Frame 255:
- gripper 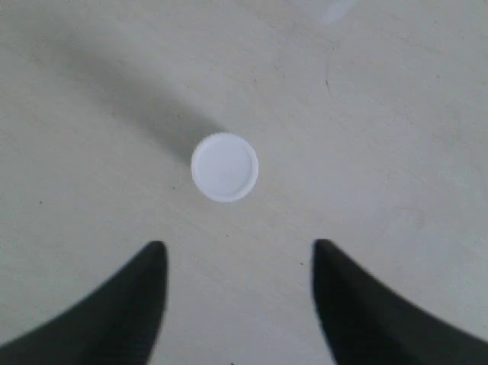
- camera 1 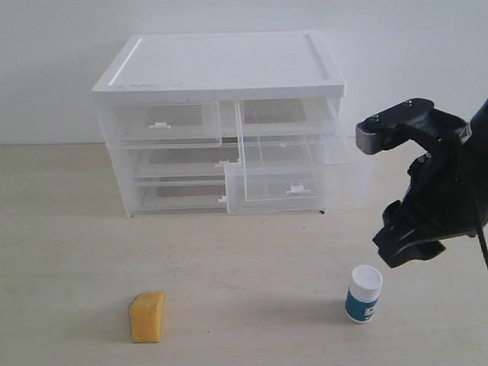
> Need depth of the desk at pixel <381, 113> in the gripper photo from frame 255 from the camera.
Its depth is about 0.266 meters.
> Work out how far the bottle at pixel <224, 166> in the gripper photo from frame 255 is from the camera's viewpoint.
Close to 0.198 meters.
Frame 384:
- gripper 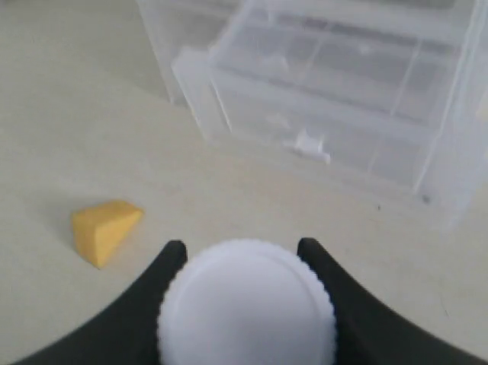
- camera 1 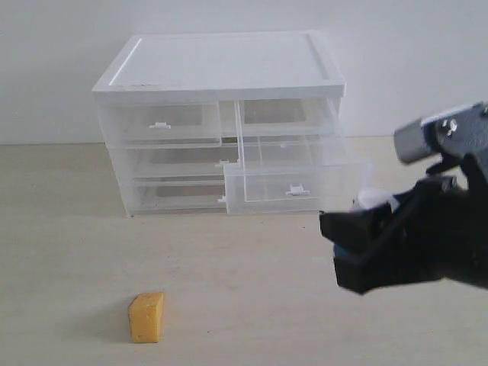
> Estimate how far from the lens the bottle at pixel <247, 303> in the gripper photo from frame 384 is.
Maybe 0.079 meters.
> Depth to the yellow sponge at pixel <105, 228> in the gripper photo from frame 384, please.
Roughly 0.369 meters from the viewpoint.
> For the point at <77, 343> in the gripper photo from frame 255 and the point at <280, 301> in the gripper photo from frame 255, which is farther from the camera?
Looks like the point at <280, 301> in the gripper photo from frame 255.
